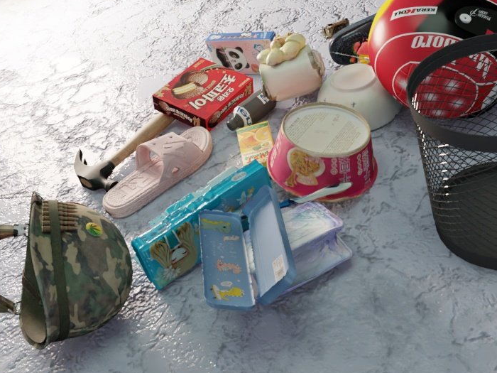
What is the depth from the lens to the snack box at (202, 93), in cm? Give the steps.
Edge pixels: (153, 104), (253, 81)
Actual size parallel to the image plane: about 20.2 cm
Size in the image = sqrt((253 - 153)^2 + (104 - 81)^2) = 103 px
Focal length: about 650 px
Depth = focal length * actual size / size in the image = 650 * 20.2 / 103 = 127.5 cm
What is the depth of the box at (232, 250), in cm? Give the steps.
Edge pixels: (264, 185), (264, 304)
Actual size parallel to the image plane: about 15.3 cm
Size in the image = 304 - 185 = 119 px
Depth = focal length * actual size / size in the image = 650 * 15.3 / 119 = 83.6 cm
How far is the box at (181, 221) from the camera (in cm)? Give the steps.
Edge pixels: (143, 271), (265, 168)
Actual size parallel to the image plane: about 24.3 cm
Size in the image = sqrt((265 - 143)^2 + (271 - 168)^2) = 160 px
Depth = focal length * actual size / size in the image = 650 * 24.3 / 160 = 98.7 cm
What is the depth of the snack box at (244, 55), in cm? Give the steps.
Edge pixels: (205, 40), (274, 37)
Actual size parallel to the image plane: about 14.3 cm
Size in the image = sqrt((274 - 205)^2 + (40 - 37)^2) = 69 px
Depth = focal length * actual size / size in the image = 650 * 14.3 / 69 = 134.7 cm
